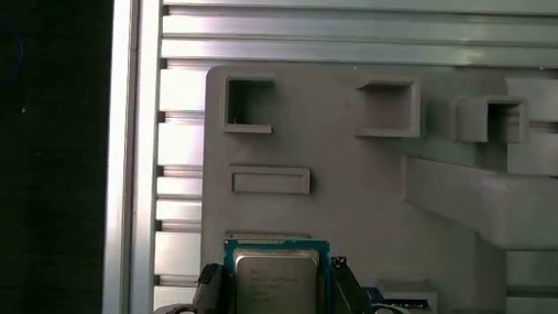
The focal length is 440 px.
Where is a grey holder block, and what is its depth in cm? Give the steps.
Pixel: (516, 212)
Endpoints: (480, 235), (489, 172)
Size in pixels = √((489 − 480)² + (235 − 172)²) = 64 px
Actual size ≈ 2.7 cm
Depth = focal length × actual size / size in pixels = 440 × 2.7 / 64 = 18.6 cm
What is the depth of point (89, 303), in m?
1.16
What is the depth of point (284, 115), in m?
0.32
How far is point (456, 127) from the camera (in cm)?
30.7
